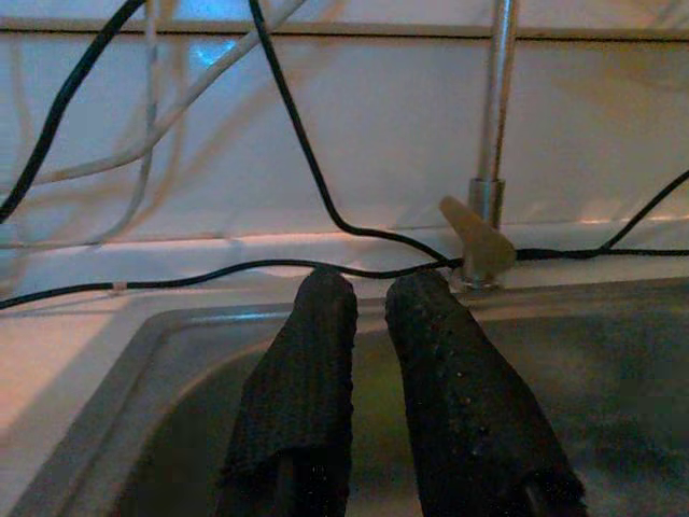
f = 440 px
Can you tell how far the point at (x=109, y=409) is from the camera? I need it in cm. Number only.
21.8

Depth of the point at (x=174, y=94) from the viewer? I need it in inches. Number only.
12.2

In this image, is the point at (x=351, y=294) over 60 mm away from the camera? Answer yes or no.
yes

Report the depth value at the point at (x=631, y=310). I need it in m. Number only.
0.332

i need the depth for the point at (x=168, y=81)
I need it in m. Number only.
0.308

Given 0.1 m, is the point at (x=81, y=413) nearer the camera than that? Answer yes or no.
no

